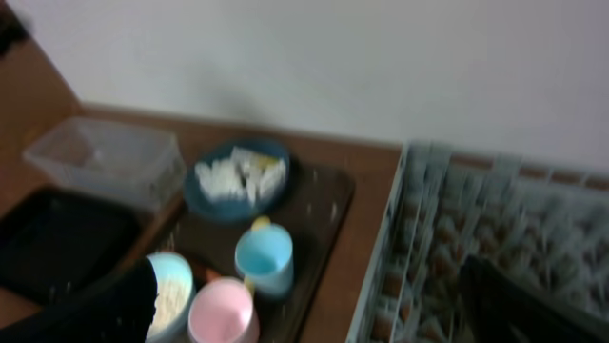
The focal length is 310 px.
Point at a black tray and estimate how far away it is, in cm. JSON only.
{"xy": [68, 232], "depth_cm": 58.7}
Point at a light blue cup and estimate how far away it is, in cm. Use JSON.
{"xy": [263, 252], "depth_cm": 44.4}
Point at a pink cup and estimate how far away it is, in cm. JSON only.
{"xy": [223, 318], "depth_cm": 41.2}
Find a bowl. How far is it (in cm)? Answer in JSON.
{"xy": [223, 211], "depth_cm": 56.9}
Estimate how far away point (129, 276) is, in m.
0.086
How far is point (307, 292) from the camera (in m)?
0.445
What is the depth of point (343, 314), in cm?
42.0
